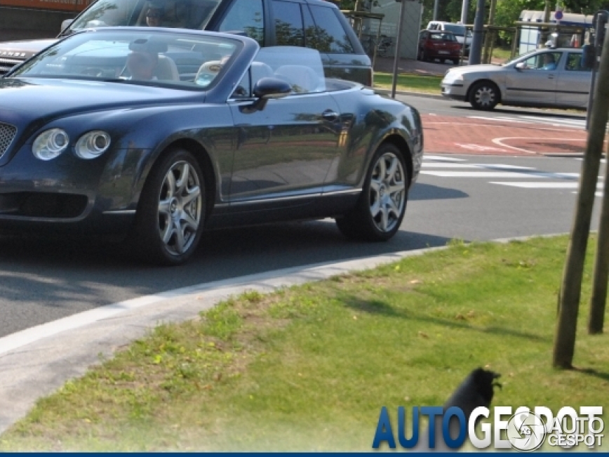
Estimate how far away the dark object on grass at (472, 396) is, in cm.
448.8
